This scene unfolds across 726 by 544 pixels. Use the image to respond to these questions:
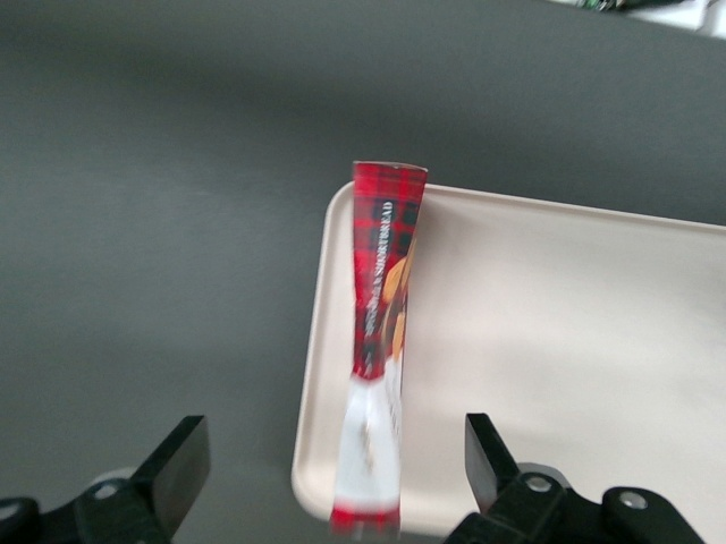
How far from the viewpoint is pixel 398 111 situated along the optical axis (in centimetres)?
33.8

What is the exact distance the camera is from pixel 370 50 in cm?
33.6

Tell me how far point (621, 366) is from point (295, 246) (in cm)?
27.1

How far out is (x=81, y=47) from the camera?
1.106ft

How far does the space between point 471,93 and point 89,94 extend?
29.5cm

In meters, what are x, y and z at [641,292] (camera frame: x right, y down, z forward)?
(0.214, 0.012, 0.340)

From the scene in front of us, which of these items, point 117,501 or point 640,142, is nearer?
point 117,501

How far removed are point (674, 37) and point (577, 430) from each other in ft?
1.021

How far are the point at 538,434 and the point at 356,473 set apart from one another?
17.5cm

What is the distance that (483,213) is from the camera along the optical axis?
0.339 m

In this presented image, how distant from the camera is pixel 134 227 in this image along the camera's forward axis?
0.342 meters

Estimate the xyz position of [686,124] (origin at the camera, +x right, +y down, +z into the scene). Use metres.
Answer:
(0.247, -0.119, 0.337)

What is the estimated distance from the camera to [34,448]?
13.73 inches

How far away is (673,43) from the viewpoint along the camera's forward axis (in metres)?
0.335

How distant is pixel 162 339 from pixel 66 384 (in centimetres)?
8.6

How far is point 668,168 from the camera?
0.338 metres

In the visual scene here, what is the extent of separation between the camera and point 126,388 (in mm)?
347

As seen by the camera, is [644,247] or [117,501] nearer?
[117,501]

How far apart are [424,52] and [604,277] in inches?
8.74

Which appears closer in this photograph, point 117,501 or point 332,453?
point 117,501

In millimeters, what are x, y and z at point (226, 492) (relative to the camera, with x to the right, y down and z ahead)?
(-112, 172, 350)
